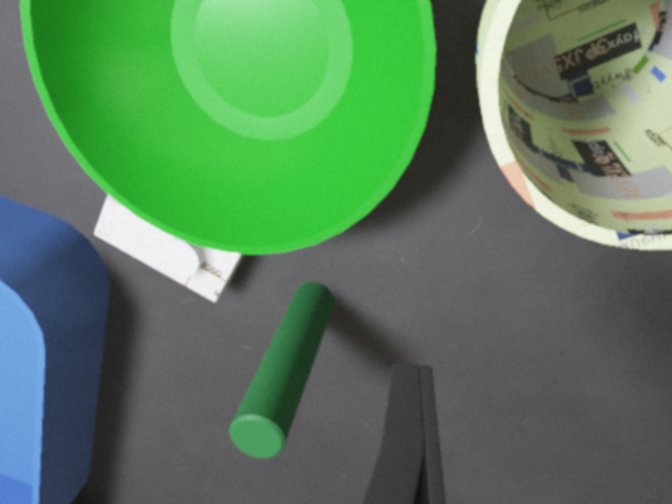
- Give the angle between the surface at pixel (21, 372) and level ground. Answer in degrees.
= 0
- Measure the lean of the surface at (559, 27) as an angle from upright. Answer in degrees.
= 90
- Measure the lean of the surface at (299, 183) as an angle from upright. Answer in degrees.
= 38
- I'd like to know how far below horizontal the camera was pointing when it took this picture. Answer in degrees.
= 59
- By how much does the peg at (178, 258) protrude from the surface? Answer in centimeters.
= 0.6
